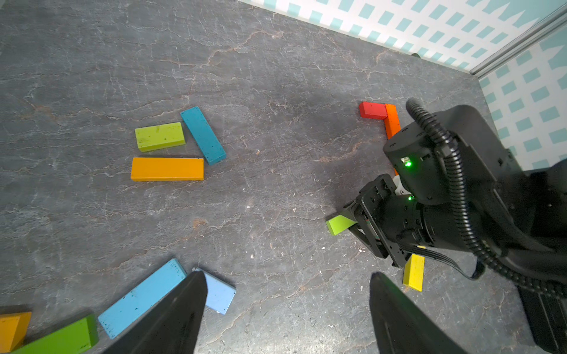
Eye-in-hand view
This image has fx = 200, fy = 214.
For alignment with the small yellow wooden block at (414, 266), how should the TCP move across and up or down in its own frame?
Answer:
right 23 centimetres / down 21 centimetres
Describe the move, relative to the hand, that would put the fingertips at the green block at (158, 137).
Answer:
left 18 centimetres / up 0 centimetres / forward 22 centimetres
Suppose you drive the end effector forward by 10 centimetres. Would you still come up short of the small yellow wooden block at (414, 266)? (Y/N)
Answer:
Y
